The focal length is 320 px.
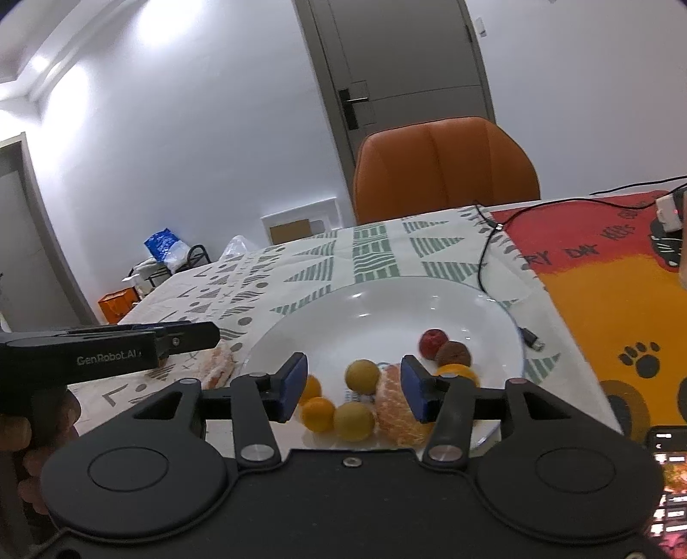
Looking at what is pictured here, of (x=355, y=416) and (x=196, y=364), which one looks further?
(x=196, y=364)

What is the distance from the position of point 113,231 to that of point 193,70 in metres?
1.334

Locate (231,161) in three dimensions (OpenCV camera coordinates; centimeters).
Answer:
(-70.3, -71.1, 167.8)

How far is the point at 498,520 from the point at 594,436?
1.35 inches

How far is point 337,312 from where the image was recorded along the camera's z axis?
29.6 centimetres

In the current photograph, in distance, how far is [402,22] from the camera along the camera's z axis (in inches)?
49.24

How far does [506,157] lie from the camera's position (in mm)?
696

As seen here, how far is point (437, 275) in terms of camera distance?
358 millimetres

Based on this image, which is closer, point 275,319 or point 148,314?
point 275,319

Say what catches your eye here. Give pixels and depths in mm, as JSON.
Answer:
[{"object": "plate", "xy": [365, 309], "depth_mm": 296}]

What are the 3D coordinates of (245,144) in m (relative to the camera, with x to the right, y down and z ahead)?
(-0.602, -0.790, 1.626)

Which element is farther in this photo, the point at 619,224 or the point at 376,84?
the point at 376,84

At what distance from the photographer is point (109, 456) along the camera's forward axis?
1.71 inches

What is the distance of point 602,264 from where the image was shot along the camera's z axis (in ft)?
0.958

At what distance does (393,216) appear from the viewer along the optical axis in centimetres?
74.0

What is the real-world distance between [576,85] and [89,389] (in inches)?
53.31

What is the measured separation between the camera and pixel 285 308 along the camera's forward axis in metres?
0.378

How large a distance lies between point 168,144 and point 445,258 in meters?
1.955
